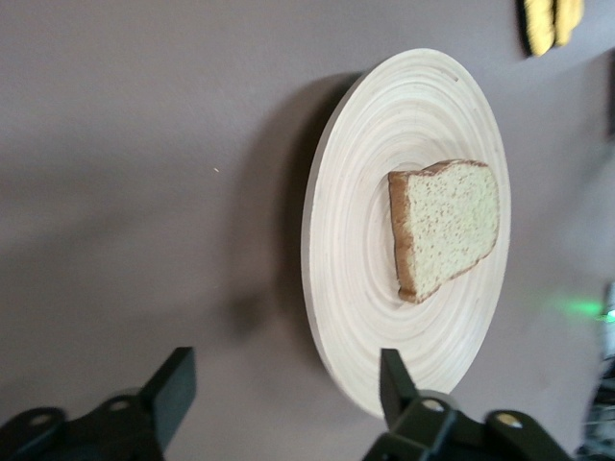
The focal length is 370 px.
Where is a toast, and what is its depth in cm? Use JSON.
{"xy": [447, 228], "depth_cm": 34.6}
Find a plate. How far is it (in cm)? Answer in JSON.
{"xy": [351, 241], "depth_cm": 28.4}
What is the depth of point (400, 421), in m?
0.10
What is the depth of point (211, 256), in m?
0.23
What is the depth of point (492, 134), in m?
0.38
